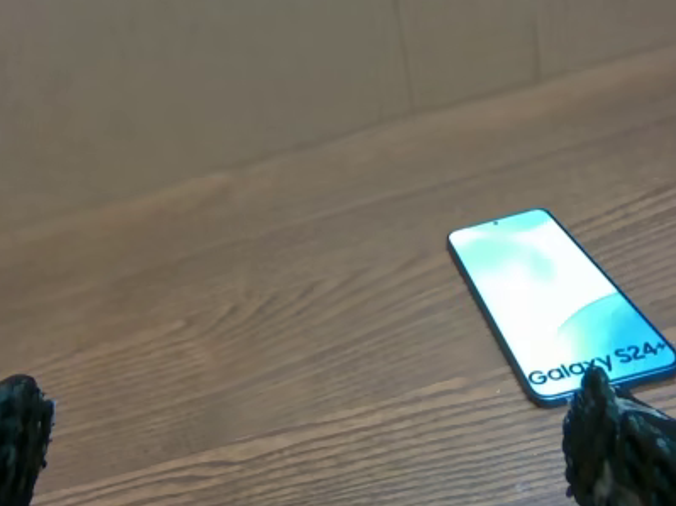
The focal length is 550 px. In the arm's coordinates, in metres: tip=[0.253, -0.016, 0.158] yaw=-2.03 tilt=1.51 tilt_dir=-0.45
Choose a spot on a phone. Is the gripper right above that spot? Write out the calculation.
Phone: at (571, 327)
Where the gripper would land: below the picture
Offset right in the picture: about 0.109 m
Offset up in the picture: about 0.164 m
Picture right, in the arm's axes = (cos(yaw), sin(yaw)) = (cos(-2.03), sin(-2.03)) = (-0.443, -0.896)
Picture up, in the arm's axes = (-sin(yaw), cos(yaw)) = (0.896, -0.443)
Move = offset right * picture right + offset up * picture up = 0.109 * (-0.443, -0.896) + 0.164 * (0.896, -0.443) = (0.099, -0.170) m
New position = tip + move = (0.253, -0.016) + (0.099, -0.170) = (0.352, -0.186) m
Distance to move = sqrt(0.099^2 + (-0.170)^2) = 0.197 m
Lined up (within 0.02 m)? 0.197 >= 0.02, so no
